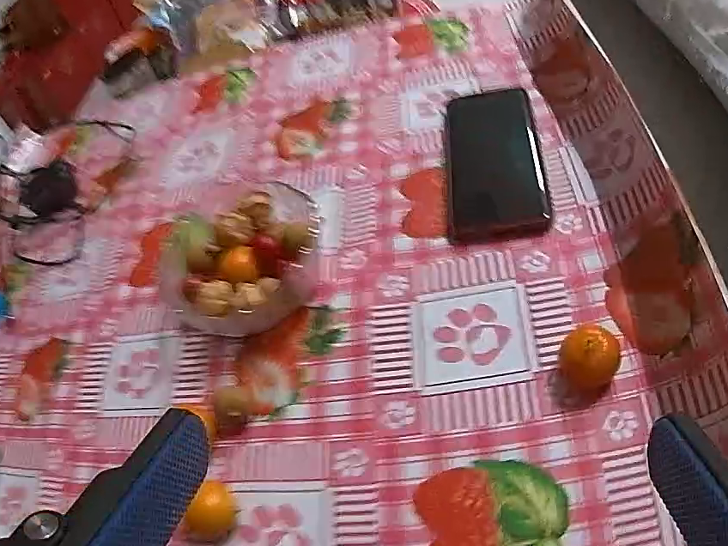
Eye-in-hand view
### Which direction, left or right, would a camera pan that heads toward the orange seen at column 589, row 354?
right

### If claim one is that the phone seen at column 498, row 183 is narrower than the orange seen at column 589, row 354 and claim two is that the phone is wider than the orange seen at column 589, row 354, which is mistaken, claim two or claim one?
claim one

